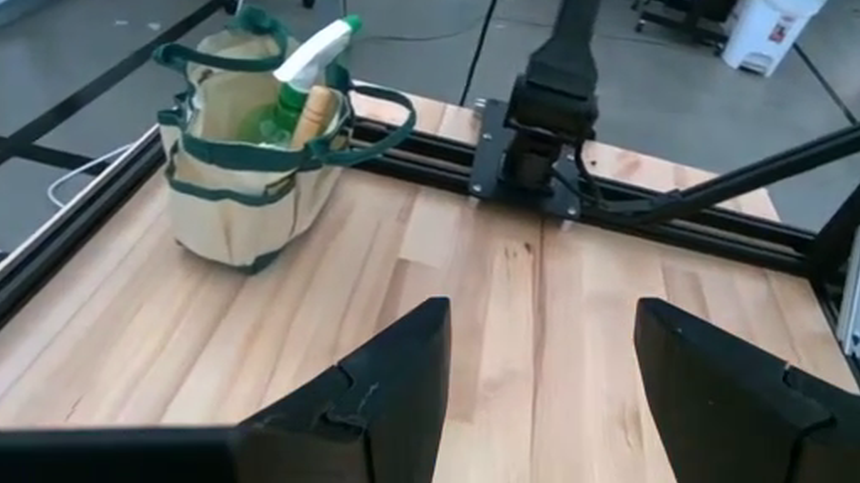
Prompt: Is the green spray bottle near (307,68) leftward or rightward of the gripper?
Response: Left.

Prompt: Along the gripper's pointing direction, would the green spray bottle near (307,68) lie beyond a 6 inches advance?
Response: Yes.

